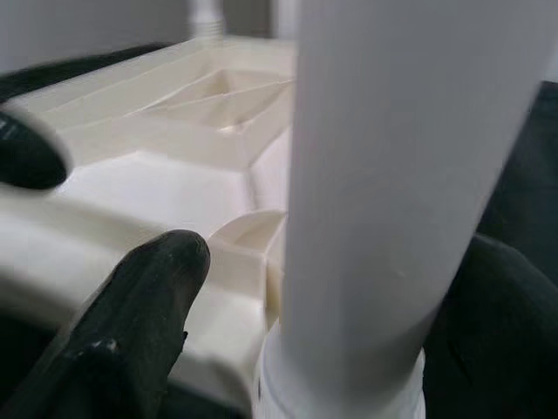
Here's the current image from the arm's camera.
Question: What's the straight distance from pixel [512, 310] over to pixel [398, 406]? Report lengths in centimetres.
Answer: Approx. 3.4 cm

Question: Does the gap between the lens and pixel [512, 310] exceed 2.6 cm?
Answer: Yes

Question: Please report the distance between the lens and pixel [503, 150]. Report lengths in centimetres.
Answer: Approx. 5.5 cm

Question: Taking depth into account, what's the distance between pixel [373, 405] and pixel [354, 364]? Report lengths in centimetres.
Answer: Approx. 1.4 cm

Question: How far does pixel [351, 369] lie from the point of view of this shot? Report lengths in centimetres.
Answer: Approx. 7.1 cm

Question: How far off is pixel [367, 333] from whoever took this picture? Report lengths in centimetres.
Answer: Approx. 6.6 cm

